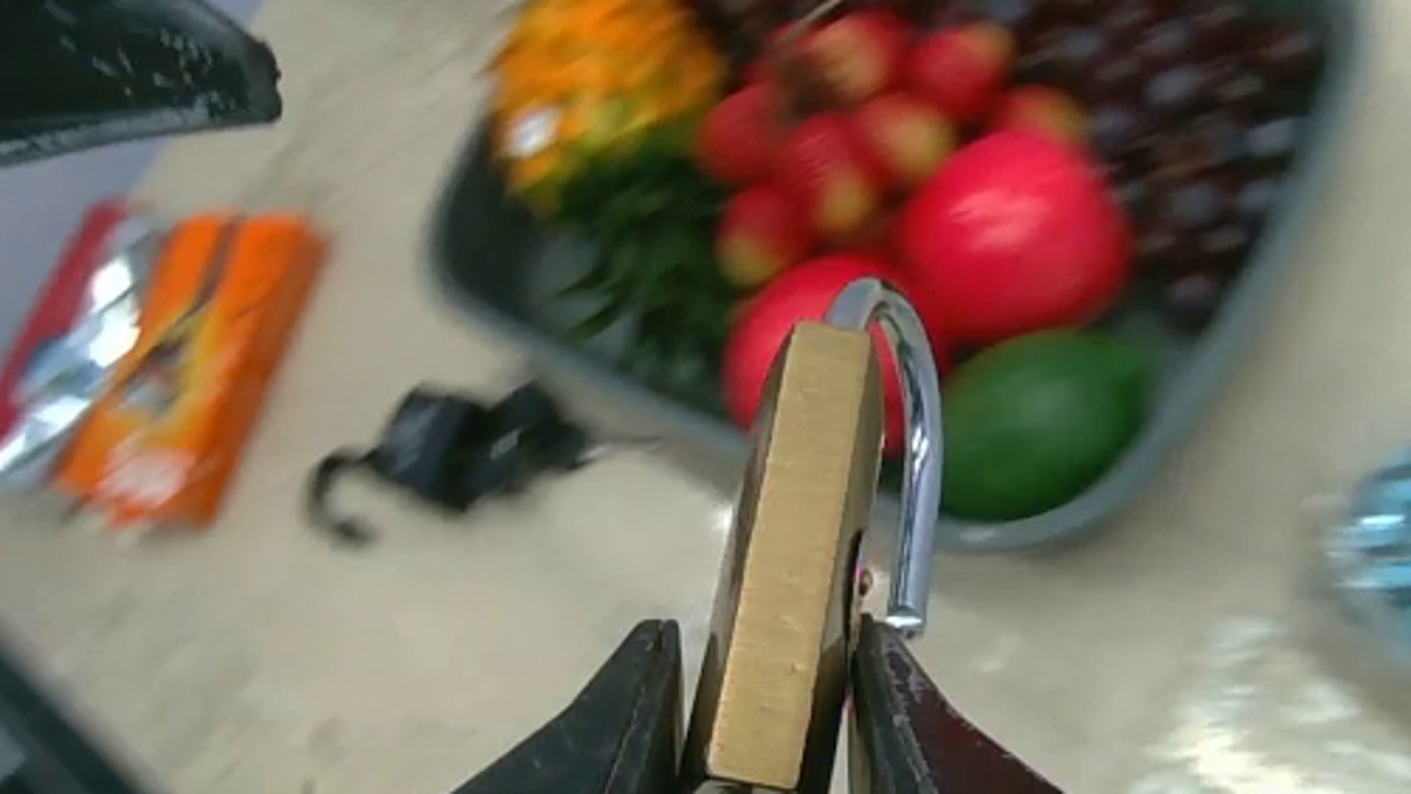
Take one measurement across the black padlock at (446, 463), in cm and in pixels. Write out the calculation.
Actual span ~ 6.2 cm
Edge pixels: (418, 387), (464, 511)
Span in pixels = sqrt((464 - 418)**2 + (511 - 387)**2) = 132 px
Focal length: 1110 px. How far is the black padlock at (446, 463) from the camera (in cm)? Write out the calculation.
Distance from the camera = focal length * actual span / span in pixels = 1110 * 6.2 / 132 = 52.1 cm
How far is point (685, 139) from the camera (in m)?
0.45
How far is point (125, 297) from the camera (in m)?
0.63
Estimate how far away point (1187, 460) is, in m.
0.39
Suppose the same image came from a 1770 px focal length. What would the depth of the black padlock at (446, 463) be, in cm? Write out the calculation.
Distance from the camera = focal length * actual span / span in pixels = 1770 * 6.2 / 132 = 83.1 cm
